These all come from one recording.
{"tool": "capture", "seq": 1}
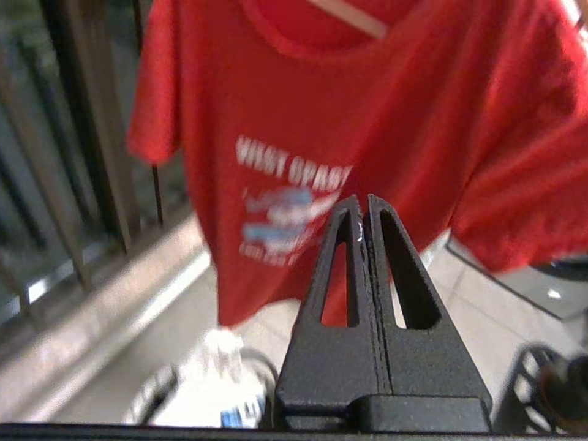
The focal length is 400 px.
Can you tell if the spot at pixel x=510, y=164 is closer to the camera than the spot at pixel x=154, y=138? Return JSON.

{"estimate": true}

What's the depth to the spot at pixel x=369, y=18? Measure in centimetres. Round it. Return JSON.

{"estimate_cm": 35}

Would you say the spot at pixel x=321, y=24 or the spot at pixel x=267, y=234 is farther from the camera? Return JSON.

{"estimate": "spot at pixel x=267, y=234"}

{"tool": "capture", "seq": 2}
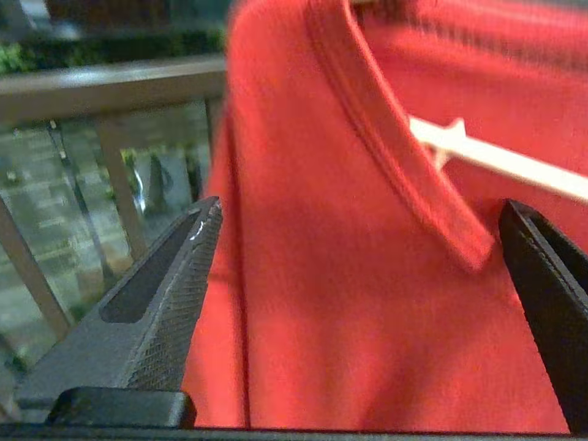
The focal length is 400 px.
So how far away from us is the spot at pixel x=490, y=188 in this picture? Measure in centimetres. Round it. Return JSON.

{"estimate_cm": 13}

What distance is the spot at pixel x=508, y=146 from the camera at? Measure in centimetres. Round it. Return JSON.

{"estimate_cm": 13}

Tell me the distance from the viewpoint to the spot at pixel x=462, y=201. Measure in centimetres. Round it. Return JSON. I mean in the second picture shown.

{"estimate_cm": 14}

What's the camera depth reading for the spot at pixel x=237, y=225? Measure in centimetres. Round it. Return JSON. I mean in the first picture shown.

{"estimate_cm": 57}

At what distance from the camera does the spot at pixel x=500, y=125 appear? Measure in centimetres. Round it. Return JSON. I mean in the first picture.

{"estimate_cm": 36}

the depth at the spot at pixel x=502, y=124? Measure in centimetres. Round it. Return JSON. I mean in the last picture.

{"estimate_cm": 13}

